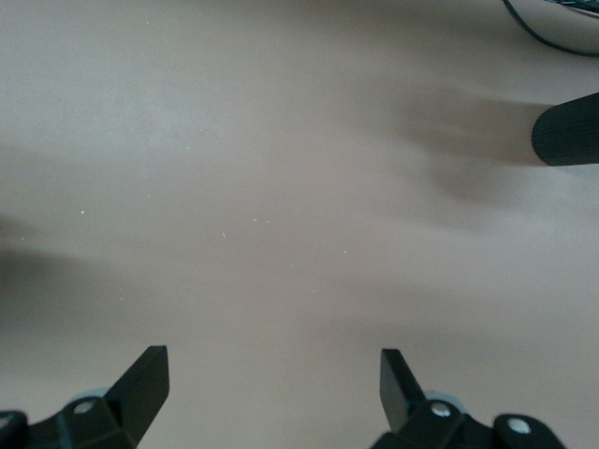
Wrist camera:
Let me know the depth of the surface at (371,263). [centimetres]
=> Around 58.2 cm.
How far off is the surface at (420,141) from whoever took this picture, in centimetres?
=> It's 56.2 cm away.
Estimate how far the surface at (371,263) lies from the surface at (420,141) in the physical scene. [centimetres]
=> That's roughly 20.6 cm.
